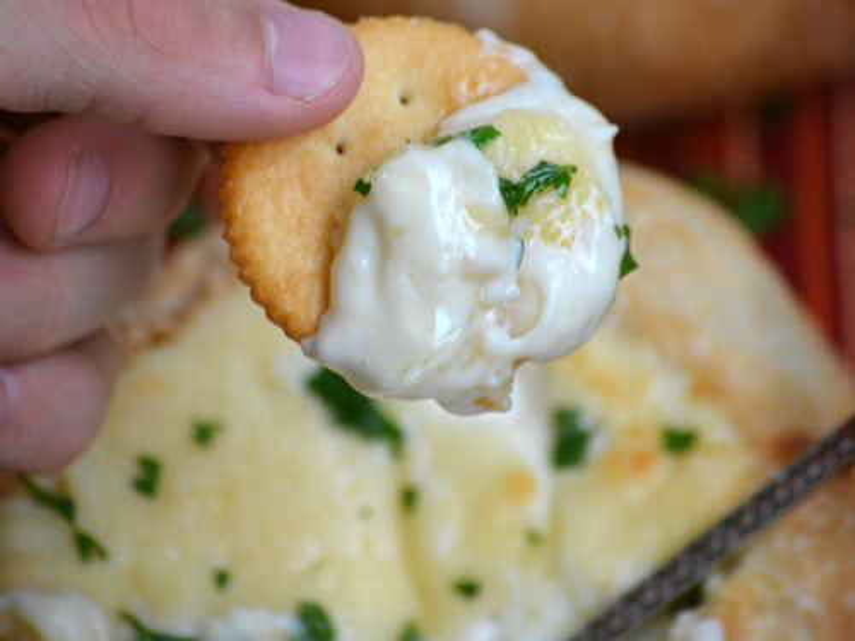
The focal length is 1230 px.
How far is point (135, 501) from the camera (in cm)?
19.1
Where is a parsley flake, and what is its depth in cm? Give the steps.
Location: (356, 411)
Edge pixels: (312, 376), (402, 448)
Apparent span = √((402 − 312)² + (448 − 376)²) = 115 px
Actual span ≈ 1.9 cm
Distance from the camera = focal length × actual span ÷ apparent span = 1230 × 1.9 ÷ 115 = 20.3 cm
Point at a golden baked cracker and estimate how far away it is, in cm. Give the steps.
Location: (339, 154)
Edge pixels: (243, 281), (459, 28)
Apparent span = √((459 − 243)² + (281 − 28)²) = 333 px
Actual span ≈ 3.9 cm
Distance from the camera = focal length × actual span ÷ apparent span = 1230 × 3.9 ÷ 333 = 14.4 cm
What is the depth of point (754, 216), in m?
0.256
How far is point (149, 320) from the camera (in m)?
0.212
